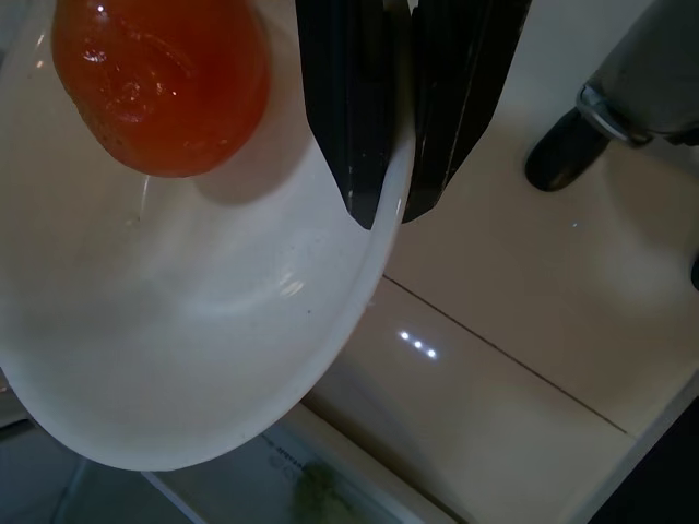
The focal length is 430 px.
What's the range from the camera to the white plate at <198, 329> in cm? 14.4
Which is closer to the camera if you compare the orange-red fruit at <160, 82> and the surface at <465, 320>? orange-red fruit at <160, 82>
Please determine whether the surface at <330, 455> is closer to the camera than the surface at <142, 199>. no
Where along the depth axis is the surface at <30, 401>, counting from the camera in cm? 11.9
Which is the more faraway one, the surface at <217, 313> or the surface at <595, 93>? surface at <595, 93>
